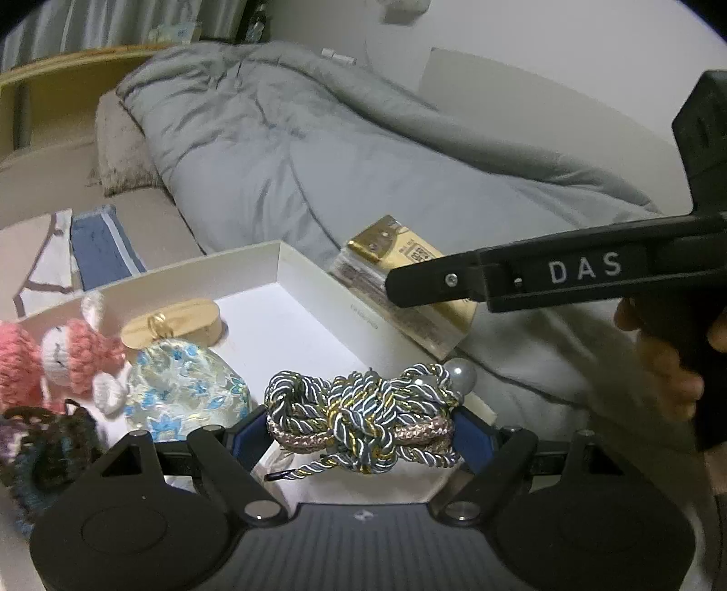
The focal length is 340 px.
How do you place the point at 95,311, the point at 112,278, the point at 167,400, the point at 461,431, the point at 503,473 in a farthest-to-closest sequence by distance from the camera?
the point at 112,278, the point at 95,311, the point at 167,400, the point at 461,431, the point at 503,473

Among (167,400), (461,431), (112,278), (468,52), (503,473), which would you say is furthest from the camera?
(468,52)

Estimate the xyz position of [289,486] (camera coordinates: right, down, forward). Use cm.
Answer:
(-4.6, 9.8, 19.3)

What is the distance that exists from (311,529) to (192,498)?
2.7 centimetres

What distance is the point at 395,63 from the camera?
0.717 metres

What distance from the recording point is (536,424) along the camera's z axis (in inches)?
8.12

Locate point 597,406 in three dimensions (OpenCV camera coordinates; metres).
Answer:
(0.158, 0.051, 0.182)

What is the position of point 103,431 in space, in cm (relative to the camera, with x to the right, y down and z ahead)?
(-18.2, 7.1, 17.9)

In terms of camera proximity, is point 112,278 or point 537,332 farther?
point 112,278

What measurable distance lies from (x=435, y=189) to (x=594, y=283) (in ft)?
0.881

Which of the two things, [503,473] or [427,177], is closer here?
[503,473]

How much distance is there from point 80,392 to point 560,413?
0.348 meters

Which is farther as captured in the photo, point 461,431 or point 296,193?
point 296,193

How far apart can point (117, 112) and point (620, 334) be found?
951 mm

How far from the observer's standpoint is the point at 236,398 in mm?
201

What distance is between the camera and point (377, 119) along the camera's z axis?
54.5 cm

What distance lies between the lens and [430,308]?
146mm

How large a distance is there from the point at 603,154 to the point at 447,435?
2.247 ft

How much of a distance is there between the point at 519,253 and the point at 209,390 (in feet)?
0.621

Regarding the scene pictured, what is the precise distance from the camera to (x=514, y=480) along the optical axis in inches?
2.74

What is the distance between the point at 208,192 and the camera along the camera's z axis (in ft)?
1.282

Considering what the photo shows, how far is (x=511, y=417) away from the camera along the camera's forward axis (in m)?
0.218

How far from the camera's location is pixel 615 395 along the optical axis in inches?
6.88
